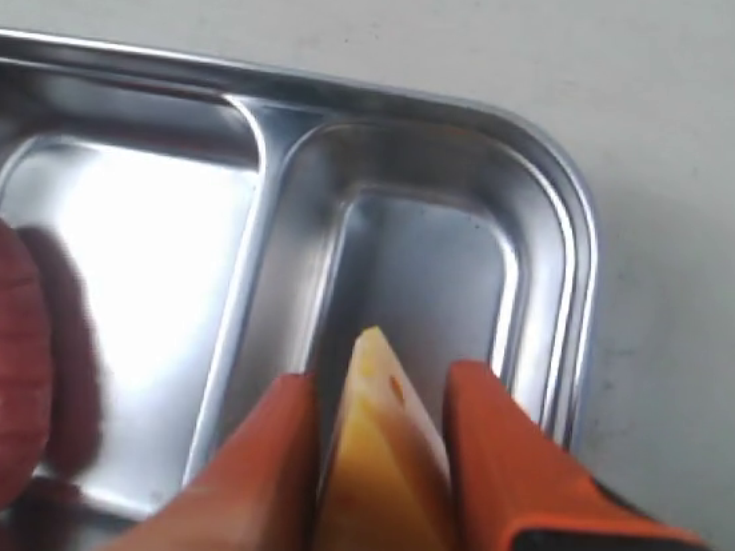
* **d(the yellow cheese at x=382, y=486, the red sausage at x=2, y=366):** 157 mm
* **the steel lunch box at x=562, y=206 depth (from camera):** 158 mm
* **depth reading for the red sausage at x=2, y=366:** 207 mm
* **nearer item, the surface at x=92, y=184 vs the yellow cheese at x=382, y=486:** the yellow cheese at x=382, y=486
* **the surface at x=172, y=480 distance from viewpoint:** 223 mm
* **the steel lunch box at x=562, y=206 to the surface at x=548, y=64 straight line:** 86 mm
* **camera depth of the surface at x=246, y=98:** 178 mm
